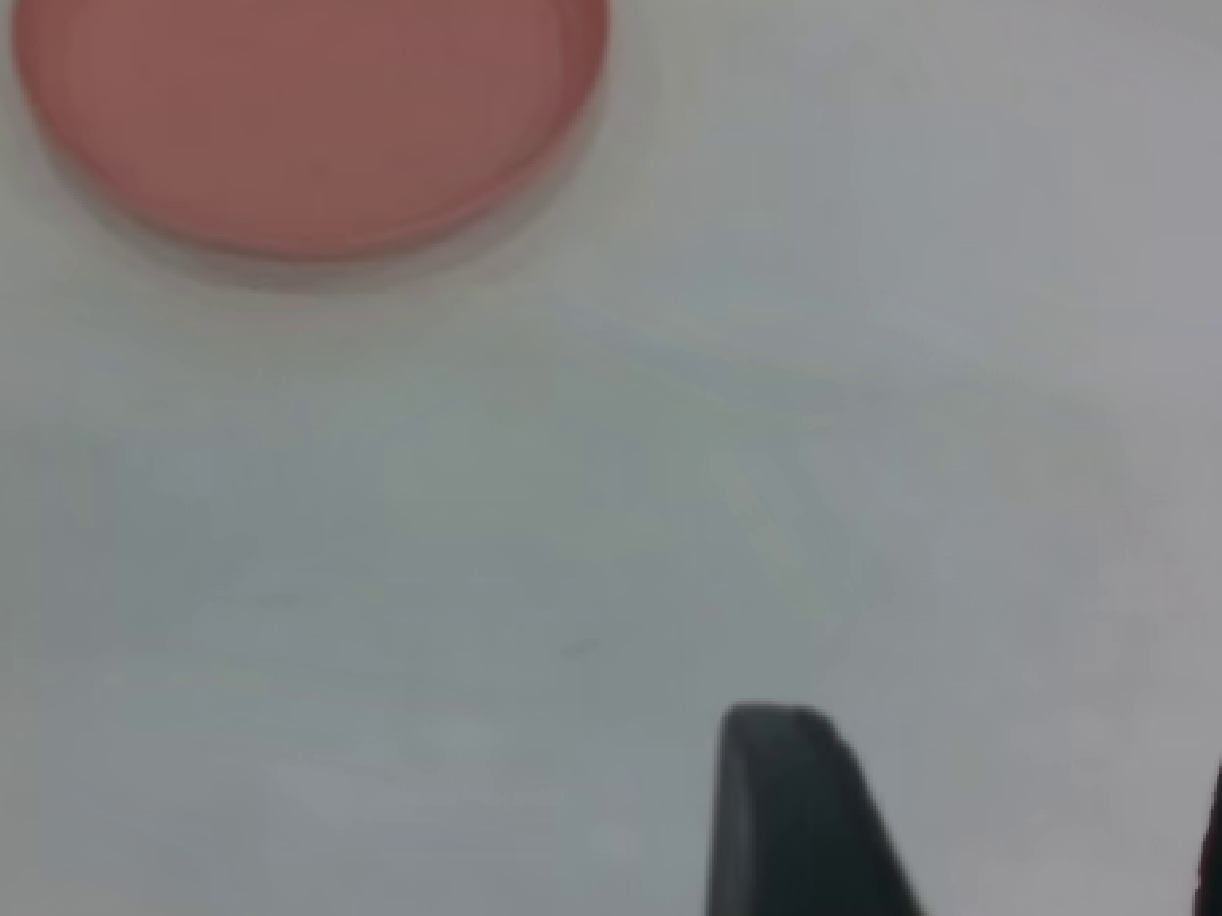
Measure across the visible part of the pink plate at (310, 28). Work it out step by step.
Physical size ≈ 20.2 cm
Edge pixels: (14, 32), (605, 32)
Apparent size = 605 − 14 = 591 px
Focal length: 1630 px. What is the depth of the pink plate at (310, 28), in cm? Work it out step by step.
Depth = focal length × physical size / apparent size = 1630 × 20.2 / 591 = 55.7 cm
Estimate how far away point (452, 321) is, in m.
0.517
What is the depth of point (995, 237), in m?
0.533
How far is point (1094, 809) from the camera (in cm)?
43.6
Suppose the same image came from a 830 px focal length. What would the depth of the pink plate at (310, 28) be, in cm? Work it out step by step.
Depth = focal length × physical size / apparent size = 830 × 20.2 / 591 = 28.4 cm
